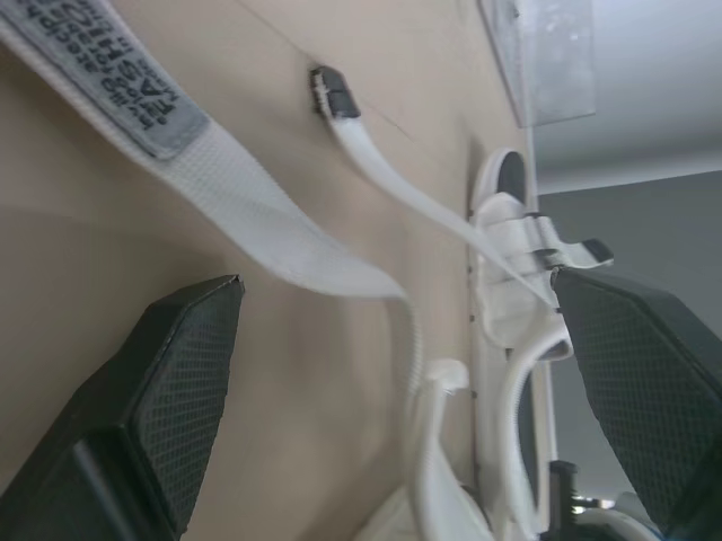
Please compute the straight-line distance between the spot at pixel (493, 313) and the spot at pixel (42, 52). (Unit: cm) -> Roughly 27.0 cm.
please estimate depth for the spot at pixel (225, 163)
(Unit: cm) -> Roughly 8.4 cm.
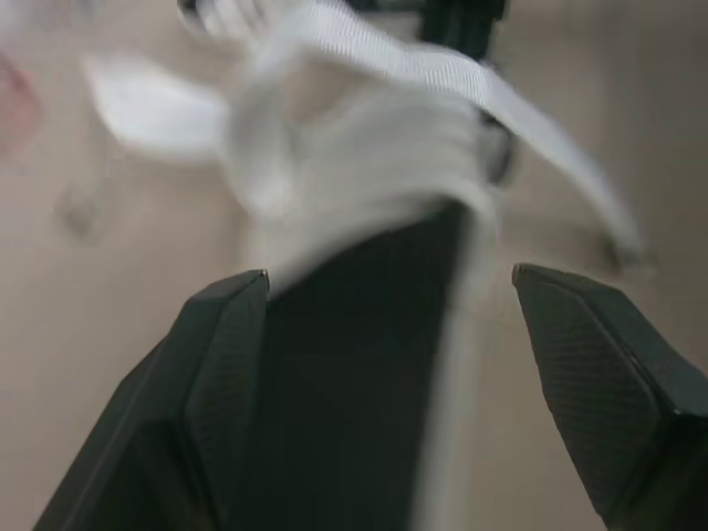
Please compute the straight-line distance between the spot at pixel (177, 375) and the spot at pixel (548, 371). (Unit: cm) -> Roughly 6.8 cm.
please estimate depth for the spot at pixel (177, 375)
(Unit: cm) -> Roughly 6.0 cm.
